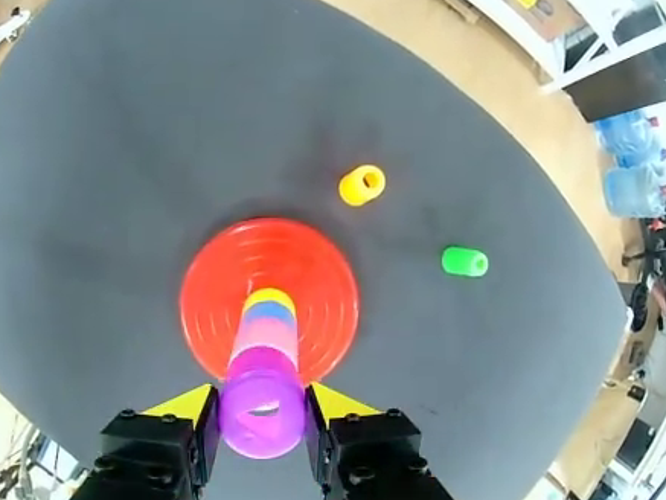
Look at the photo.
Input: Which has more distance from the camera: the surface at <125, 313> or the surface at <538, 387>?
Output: the surface at <538, 387>
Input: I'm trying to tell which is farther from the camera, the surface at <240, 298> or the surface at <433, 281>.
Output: the surface at <433, 281>
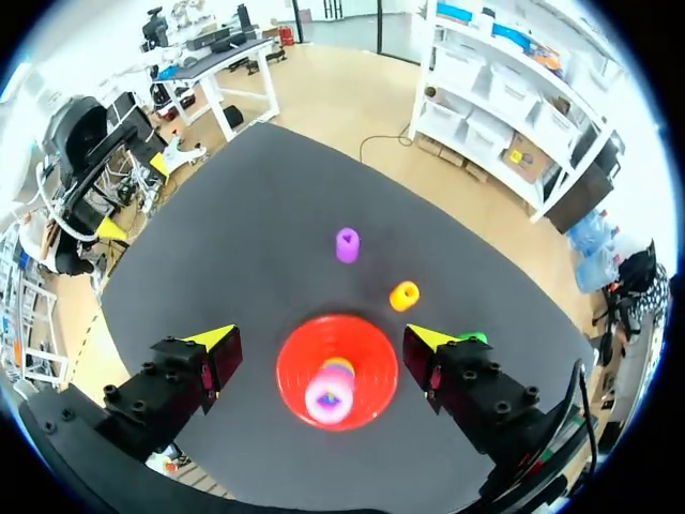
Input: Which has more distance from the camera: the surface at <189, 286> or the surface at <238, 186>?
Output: the surface at <238, 186>
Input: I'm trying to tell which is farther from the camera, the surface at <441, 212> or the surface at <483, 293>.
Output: the surface at <441, 212>
